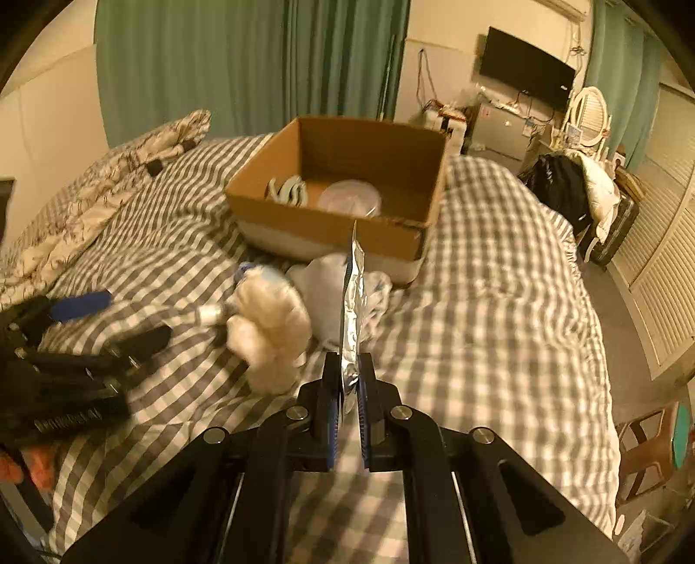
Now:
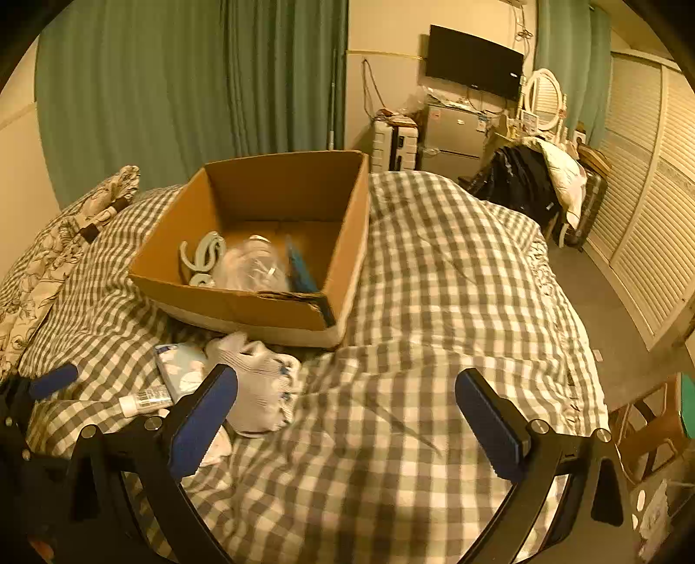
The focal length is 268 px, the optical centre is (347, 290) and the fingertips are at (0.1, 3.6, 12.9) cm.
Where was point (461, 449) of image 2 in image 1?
[517, 361]
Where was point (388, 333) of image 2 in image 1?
[455, 277]
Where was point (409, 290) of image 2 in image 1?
[472, 248]
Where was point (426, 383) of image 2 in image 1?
[491, 311]
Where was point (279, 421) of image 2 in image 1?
[364, 335]
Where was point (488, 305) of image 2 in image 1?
[533, 270]
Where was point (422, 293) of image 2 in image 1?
[483, 251]
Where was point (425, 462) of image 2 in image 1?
[492, 367]
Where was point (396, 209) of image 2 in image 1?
[462, 185]
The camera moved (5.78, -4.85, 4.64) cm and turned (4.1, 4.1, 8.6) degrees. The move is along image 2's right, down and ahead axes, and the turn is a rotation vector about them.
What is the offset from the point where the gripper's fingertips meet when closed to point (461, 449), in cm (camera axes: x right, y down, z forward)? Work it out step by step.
In image 1: (517, 361)
Lens distortion: too large to triangulate
Estimated depth ~ 13.1 cm
Right of the camera ~ 6.9 cm
Down from the camera ~ 9.7 cm
Offset = (right, down, depth) - fingertips = (6.9, 9.7, 13.1) - (0.1, 3.6, 12.9) = (6.8, 6.1, 0.2) cm
Is that point where the fingertips would close? no
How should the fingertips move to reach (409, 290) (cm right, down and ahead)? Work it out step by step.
In image 1: (472, 248)
Lens distortion: too large to triangulate
Estimated depth ~ 25.7 cm
Right of the camera ~ 6.1 cm
Down from the camera ~ 0.0 cm
Offset = (right, down, depth) - fingertips = (6.1, 0.0, 25.7) - (0.1, 3.6, 12.9) = (6.0, -3.6, 12.8) cm
Is that point where the fingertips would close? no
